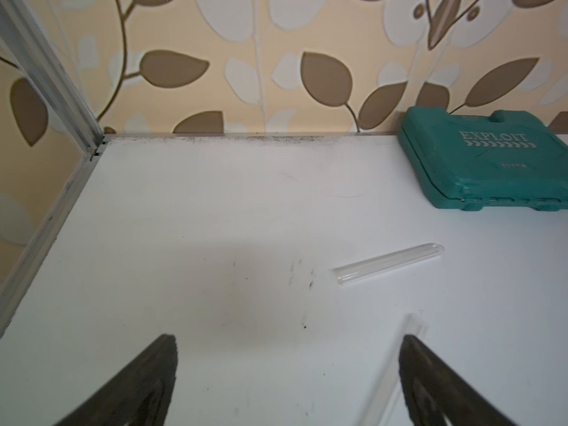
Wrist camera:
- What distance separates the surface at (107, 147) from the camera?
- roughly 0.406m
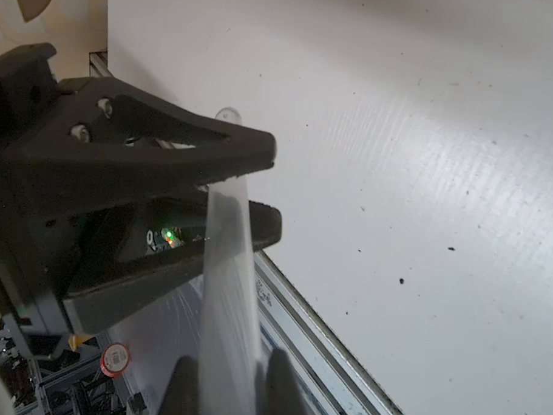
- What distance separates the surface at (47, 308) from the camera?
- roughly 0.135m
